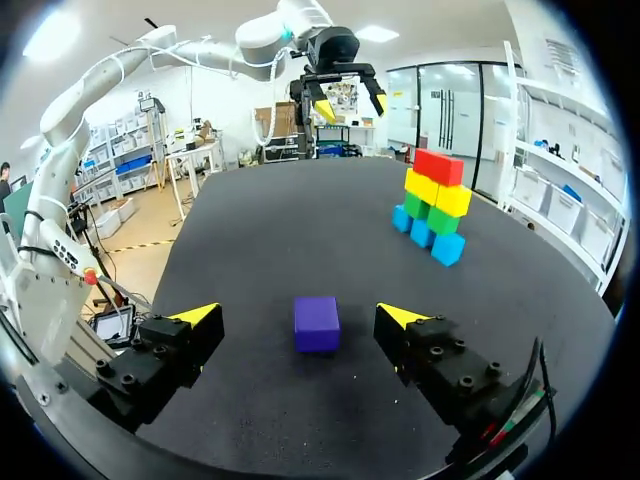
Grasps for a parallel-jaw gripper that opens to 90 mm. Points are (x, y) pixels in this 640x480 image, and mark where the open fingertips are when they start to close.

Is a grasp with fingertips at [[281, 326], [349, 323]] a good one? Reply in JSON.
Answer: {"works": true}

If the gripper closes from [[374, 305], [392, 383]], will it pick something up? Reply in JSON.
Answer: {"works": false, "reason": "misses"}

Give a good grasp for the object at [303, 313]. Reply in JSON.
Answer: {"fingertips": [[282, 331], [349, 329]]}

